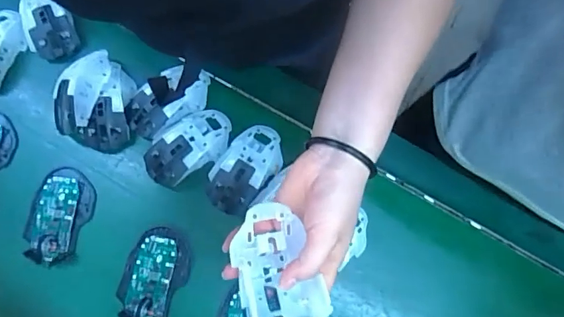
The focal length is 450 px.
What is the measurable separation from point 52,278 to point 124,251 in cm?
8.9

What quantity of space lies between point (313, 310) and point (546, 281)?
35.5 centimetres

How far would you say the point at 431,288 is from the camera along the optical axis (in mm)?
542

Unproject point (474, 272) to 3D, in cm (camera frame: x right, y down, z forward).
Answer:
(23.1, 13.7, 55.0)

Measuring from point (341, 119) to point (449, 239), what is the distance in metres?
0.284

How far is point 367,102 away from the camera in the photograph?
361mm

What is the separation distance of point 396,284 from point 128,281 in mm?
319

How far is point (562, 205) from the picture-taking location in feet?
1.390

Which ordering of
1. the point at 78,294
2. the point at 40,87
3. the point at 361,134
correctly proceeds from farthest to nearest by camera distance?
the point at 40,87, the point at 78,294, the point at 361,134

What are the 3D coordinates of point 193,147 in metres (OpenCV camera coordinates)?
(-0.106, -0.014, 0.537)

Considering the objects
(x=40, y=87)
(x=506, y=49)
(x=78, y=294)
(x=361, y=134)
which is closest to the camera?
(x=361, y=134)

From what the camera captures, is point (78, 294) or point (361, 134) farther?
point (78, 294)

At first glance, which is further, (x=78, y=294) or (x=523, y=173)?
(x=78, y=294)

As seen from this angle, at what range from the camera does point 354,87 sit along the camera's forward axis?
0.362 meters

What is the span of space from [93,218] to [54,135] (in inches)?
4.76

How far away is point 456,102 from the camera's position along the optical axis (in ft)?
1.573

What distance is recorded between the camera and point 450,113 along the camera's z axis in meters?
0.489

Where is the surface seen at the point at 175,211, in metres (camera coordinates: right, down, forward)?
(-0.133, 0.066, 0.562)

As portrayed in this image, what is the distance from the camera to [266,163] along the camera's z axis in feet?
1.762

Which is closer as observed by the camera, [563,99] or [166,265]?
[563,99]

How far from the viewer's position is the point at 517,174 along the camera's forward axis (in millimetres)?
441

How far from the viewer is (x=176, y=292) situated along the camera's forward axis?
0.536 meters

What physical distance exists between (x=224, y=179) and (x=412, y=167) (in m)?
0.231
